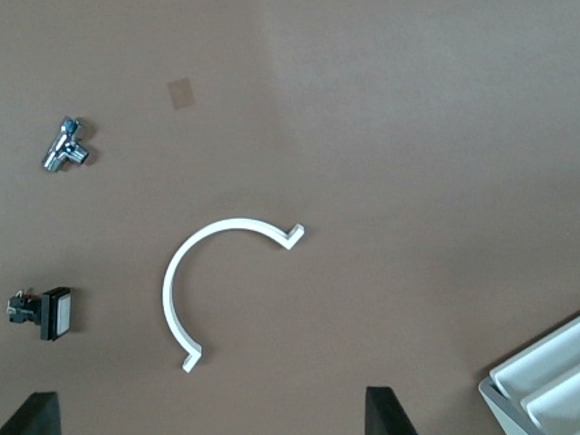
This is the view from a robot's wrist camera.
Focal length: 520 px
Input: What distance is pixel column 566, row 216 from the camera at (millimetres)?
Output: 596 mm
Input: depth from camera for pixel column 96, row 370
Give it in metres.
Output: 0.554 m
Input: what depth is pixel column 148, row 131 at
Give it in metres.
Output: 0.535 m
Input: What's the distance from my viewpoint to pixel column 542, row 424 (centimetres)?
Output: 52.2 cm
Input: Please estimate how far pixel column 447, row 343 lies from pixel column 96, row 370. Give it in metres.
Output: 0.391 m
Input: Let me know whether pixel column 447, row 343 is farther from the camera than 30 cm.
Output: yes
